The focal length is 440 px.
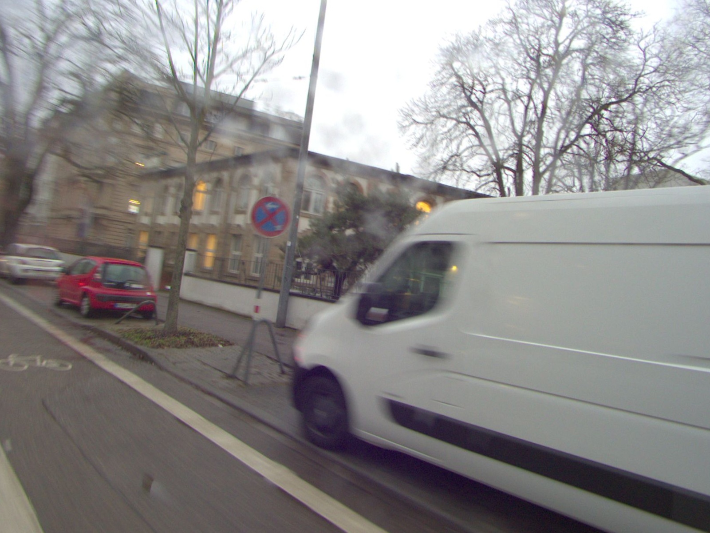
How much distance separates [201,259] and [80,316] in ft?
61.4

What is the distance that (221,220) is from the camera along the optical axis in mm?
27820

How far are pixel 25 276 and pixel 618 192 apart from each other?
19.4 meters

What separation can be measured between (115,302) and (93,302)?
0.45 m

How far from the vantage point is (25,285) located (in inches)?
655

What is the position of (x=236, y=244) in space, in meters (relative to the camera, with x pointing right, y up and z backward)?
(-7.27, 1.26, -27.07)

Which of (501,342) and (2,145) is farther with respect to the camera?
(2,145)

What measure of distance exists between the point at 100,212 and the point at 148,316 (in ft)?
127

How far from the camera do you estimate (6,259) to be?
56.3 feet

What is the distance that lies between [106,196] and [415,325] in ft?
158

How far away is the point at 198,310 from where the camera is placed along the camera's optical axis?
14.4 metres

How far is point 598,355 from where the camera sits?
2734 mm

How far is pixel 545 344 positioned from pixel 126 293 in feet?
34.5

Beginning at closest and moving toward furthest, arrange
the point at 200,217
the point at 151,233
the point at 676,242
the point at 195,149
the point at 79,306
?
the point at 676,242 < the point at 195,149 < the point at 79,306 < the point at 200,217 < the point at 151,233

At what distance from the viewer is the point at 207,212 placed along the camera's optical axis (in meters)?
29.2

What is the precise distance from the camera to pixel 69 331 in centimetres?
869

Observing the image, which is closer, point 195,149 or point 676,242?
point 676,242

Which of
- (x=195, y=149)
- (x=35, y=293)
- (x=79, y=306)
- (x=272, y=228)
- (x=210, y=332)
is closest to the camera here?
(x=272, y=228)

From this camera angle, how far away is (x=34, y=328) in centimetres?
836

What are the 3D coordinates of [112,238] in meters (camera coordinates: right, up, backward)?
(-24.53, 2.69, -44.81)

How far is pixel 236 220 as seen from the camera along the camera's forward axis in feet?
87.6

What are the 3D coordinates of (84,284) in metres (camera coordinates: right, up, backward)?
(-6.60, -0.42, -10.80)

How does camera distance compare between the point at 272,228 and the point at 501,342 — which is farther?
the point at 272,228
